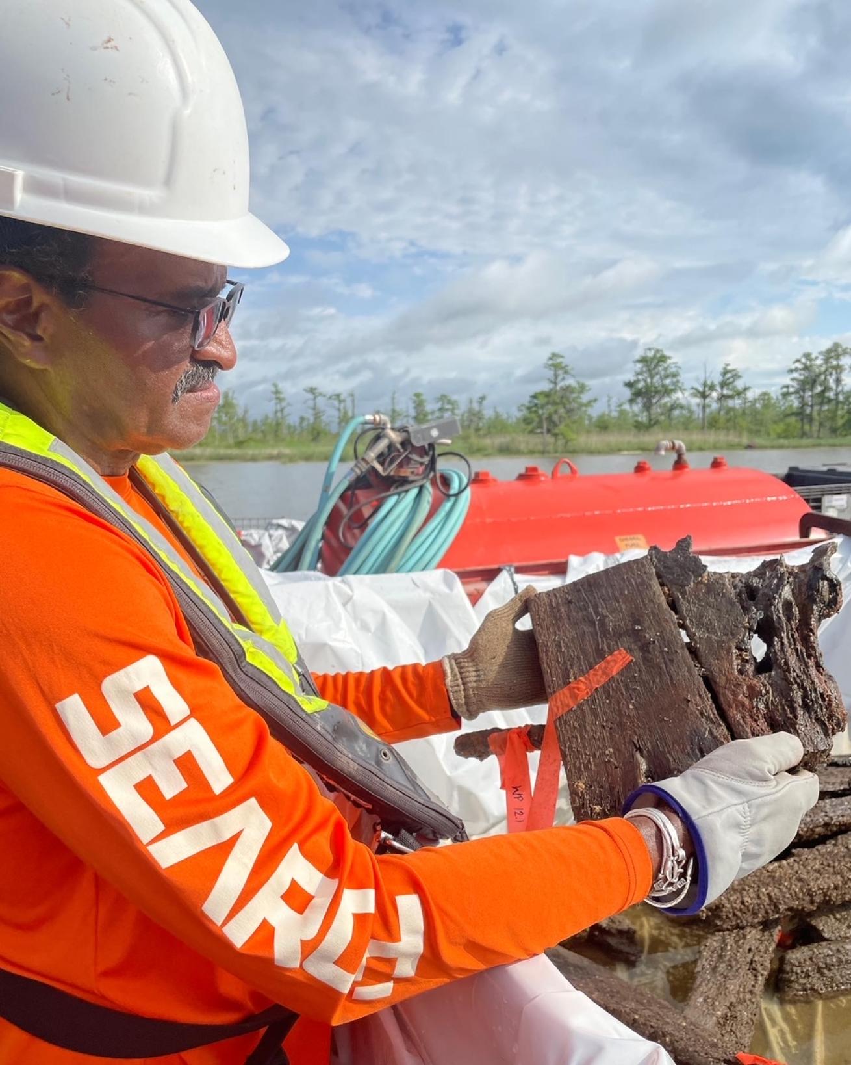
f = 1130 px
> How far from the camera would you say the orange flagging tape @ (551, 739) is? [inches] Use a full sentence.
Looking through the camera, the orange flagging tape @ (551, 739) is about 47.0 in away.
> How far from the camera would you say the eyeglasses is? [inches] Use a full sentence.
Looking through the camera, the eyeglasses is about 37.6 in away.
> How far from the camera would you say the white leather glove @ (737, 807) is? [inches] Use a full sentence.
Looking through the camera, the white leather glove @ (737, 807) is about 39.5 in away.
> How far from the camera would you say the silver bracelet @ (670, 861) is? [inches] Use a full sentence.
Looking through the camera, the silver bracelet @ (670, 861) is about 38.5 in away.
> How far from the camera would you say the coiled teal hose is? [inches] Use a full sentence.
Looking through the camera, the coiled teal hose is about 102.1 in away.
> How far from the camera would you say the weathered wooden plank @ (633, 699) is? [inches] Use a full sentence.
Looking through the camera, the weathered wooden plank @ (633, 699) is about 45.4 in away.
